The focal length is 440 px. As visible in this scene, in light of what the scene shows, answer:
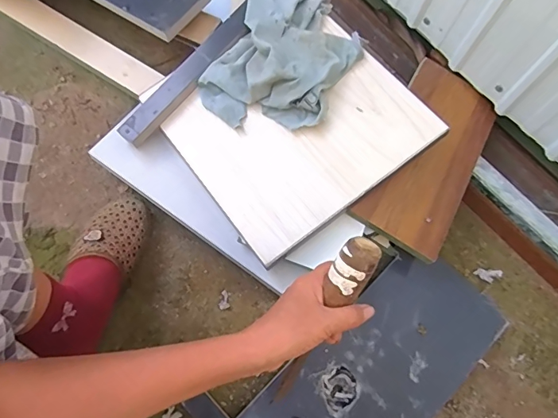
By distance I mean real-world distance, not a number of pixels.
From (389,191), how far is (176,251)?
294 millimetres

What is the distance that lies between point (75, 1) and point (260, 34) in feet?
1.001

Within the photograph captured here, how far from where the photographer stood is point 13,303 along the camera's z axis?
36.2cm

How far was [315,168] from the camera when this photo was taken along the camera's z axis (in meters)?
0.559

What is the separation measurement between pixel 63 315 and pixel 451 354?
462 millimetres

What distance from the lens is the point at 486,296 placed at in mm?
613

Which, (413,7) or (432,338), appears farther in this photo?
(413,7)

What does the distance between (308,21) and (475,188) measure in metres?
0.335

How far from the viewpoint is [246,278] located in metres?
0.595

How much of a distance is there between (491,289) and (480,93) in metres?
0.280

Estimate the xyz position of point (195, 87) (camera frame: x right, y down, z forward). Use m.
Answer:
(-0.115, -0.165, 0.601)

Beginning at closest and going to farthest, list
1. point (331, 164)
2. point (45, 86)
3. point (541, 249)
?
point (331, 164) → point (541, 249) → point (45, 86)

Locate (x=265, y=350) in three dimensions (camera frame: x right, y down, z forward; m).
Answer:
(-0.011, 0.116, 0.362)

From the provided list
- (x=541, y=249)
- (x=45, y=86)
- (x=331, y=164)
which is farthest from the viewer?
(x=45, y=86)

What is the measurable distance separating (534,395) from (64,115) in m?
0.763

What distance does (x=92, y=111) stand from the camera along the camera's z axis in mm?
671

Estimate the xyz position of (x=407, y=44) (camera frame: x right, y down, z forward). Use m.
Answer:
(0.210, -0.269, 0.732)

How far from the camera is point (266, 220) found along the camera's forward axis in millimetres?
540

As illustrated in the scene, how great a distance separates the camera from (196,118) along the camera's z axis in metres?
0.599

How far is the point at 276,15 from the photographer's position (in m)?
0.619

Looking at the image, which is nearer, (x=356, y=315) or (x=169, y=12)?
(x=356, y=315)

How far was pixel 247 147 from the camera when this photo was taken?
581mm

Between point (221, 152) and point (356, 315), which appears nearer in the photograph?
point (356, 315)
